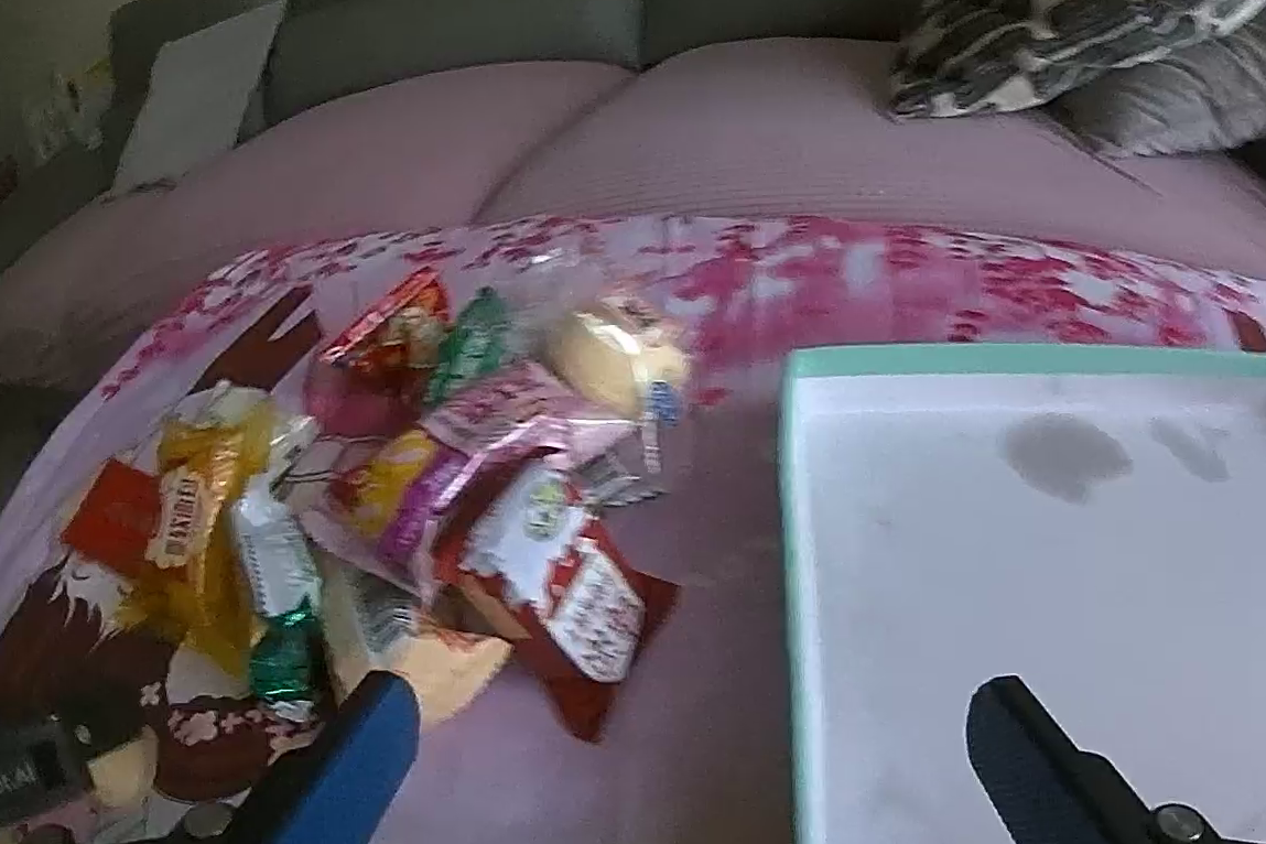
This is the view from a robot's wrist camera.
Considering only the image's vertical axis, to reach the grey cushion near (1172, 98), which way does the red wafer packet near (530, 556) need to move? up
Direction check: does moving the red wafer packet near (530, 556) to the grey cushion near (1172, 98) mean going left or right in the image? right
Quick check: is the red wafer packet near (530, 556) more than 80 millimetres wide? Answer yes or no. no
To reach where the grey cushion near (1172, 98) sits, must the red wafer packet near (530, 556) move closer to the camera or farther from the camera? farther
